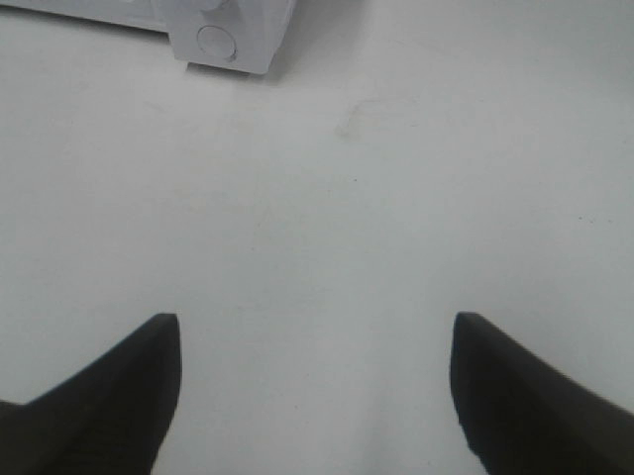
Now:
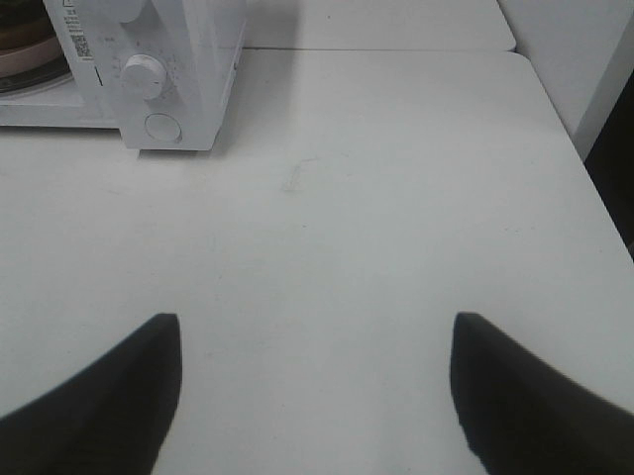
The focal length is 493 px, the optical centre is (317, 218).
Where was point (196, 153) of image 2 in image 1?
[249, 76]
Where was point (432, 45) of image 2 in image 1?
out of view
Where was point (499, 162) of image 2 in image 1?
[588, 137]
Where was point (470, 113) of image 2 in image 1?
[565, 70]
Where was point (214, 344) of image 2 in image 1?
[244, 297]
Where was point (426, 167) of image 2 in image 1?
[502, 130]
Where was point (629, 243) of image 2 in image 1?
out of view
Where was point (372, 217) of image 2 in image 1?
[432, 181]
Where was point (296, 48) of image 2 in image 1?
out of view
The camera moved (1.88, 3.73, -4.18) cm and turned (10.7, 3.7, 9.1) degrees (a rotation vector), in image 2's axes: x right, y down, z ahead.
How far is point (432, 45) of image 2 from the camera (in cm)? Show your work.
In image 1: out of view, so can't triangulate
Depth by eye ≈ 71.0 cm
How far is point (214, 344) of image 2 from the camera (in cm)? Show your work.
In image 1: (244, 297)
Lens distortion: small
With the camera's turn undone = (244, 297) rotated by (-10.7, -3.7, -9.1) degrees = (228, 411)
Shift in y = 411 - 344 = 67 px
Pixels from centre = 411 - 218 = 193 px
Depth = (focal length · move down - pixels from centre · move ahead) / shift = (493 · 3.73 - 193 · (-4.18)) / 67 = (1838.89 - (-806.74)) / 67 = 2645.63 / 67 = 39.5 cm
